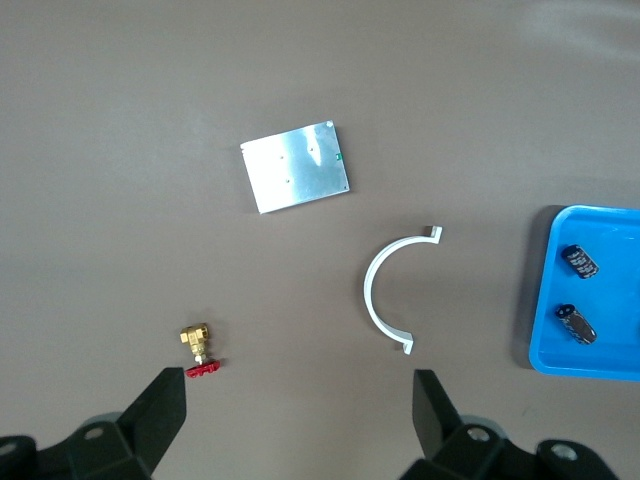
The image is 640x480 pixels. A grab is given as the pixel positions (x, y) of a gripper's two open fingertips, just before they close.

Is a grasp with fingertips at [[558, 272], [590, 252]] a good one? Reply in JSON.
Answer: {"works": true}

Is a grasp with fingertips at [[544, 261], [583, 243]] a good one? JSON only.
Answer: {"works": false, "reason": "blocked"}

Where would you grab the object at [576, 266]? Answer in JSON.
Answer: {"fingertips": [[560, 278], [582, 239]]}

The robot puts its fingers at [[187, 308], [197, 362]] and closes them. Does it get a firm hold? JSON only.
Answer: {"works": false, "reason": "finger_hits_object"}

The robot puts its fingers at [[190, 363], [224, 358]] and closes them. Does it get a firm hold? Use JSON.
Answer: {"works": true}

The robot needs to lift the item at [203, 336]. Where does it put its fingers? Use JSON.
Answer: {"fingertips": [[175, 338], [229, 359]]}

